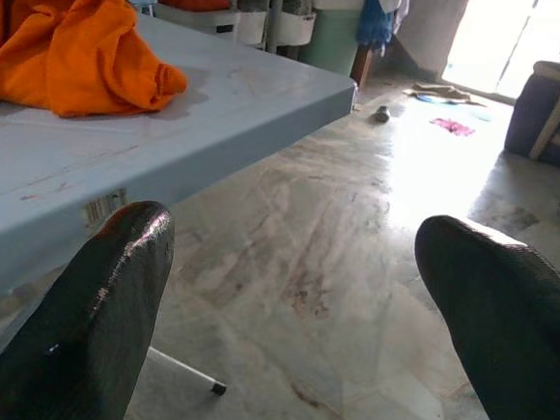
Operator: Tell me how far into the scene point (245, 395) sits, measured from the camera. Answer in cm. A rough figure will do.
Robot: 89 cm.
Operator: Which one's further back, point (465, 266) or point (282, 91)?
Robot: Point (282, 91).
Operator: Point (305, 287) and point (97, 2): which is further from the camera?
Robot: Point (305, 287).
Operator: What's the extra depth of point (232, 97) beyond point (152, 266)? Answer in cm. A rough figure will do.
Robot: 32 cm.
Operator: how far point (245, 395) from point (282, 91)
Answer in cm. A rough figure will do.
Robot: 71 cm.
